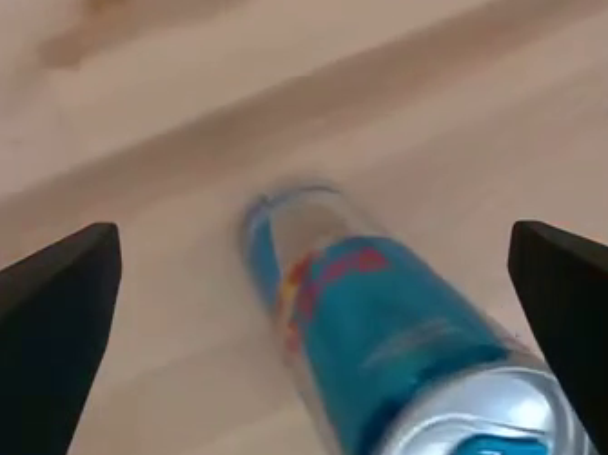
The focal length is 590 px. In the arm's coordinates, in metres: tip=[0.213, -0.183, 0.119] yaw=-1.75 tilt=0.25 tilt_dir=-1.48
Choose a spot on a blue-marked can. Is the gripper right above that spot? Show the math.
Blue-marked can: pixel (429, 394)
Spot straight below the gripper: (207, 108)
Offset right in the picture ≈ 0.026 m
Offset up in the picture ≈ -0.037 m
Picture right, in the arm's axes = (cos(yaw), sin(yaw)) = (cos(-1.75), sin(-1.75)) = (-0.178, -0.984)
Picture up, in the arm's axes = (-sin(yaw), cos(yaw)) = (0.984, -0.178)
Move = offset right × picture right + offset up × picture up = 0.026 × (-0.178, -0.984) + (-0.037) × (0.984, -0.178) = (-0.041, -0.019) m
Goal = tip + move = (0.213, -0.183) + (-0.041, -0.019) = (0.172, -0.202) m
Distance to move = √((-0.041)² + (-0.019)²) = 0.045 m
Lined up (within 0.02 m)? 0.045 ≥ 0.02, so no
